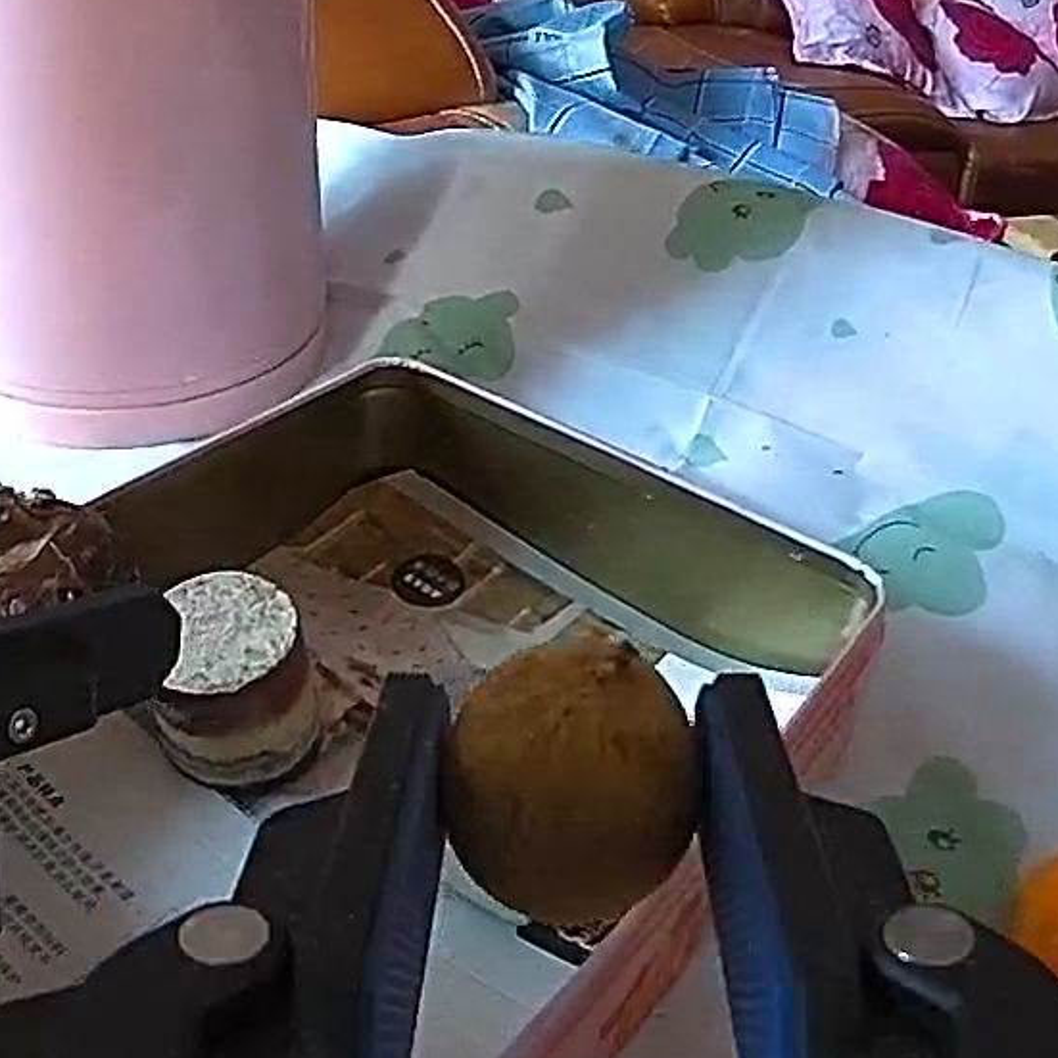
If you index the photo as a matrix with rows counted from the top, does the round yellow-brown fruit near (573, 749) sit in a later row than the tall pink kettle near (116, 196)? Yes
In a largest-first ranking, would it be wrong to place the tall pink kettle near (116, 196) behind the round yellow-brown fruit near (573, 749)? Yes
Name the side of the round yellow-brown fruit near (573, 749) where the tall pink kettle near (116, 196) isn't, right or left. Right
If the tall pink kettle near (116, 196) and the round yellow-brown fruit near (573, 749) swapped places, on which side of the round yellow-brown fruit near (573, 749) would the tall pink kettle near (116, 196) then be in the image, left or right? Right
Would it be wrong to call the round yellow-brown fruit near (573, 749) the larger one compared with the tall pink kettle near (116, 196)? Yes
